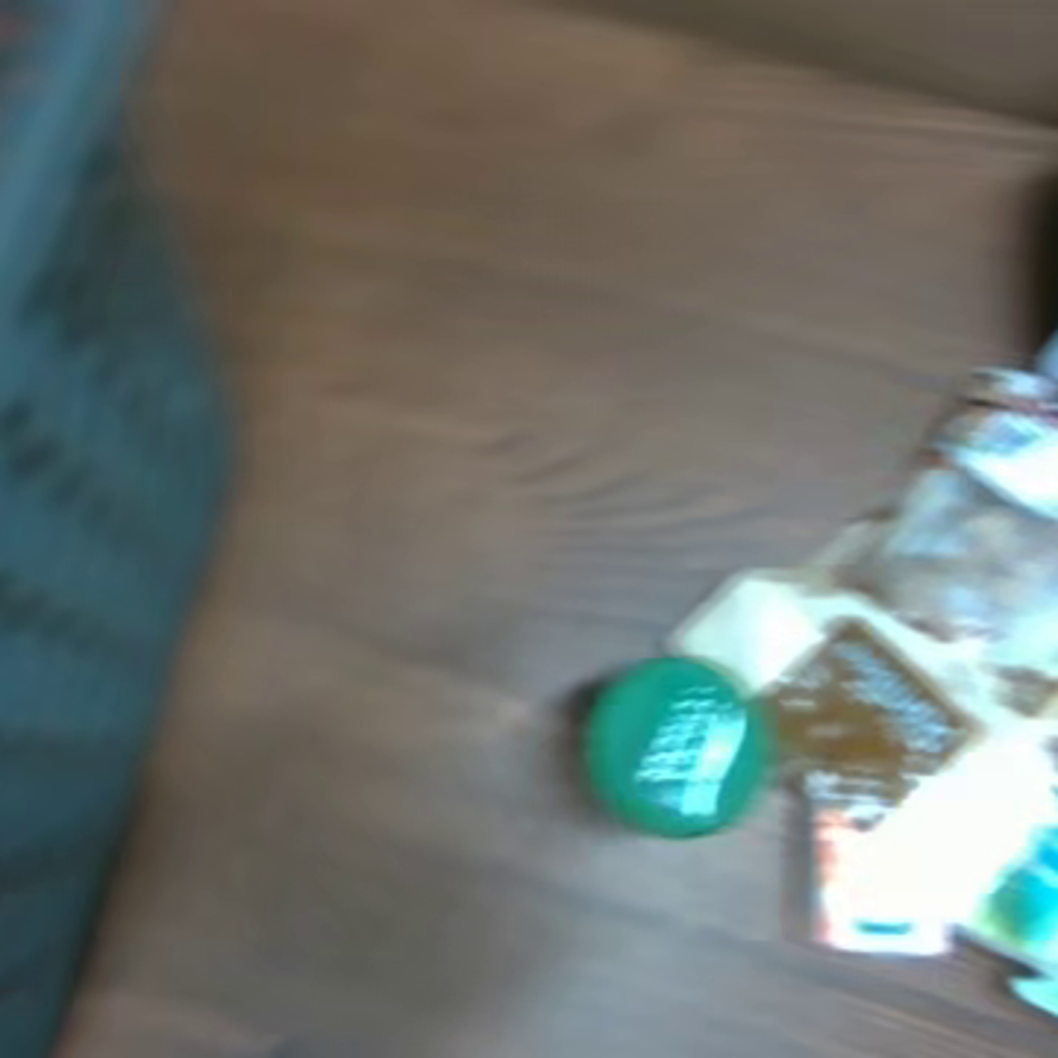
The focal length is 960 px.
### Could you tell me the width of the green-lidded jar (meters)?
0.066

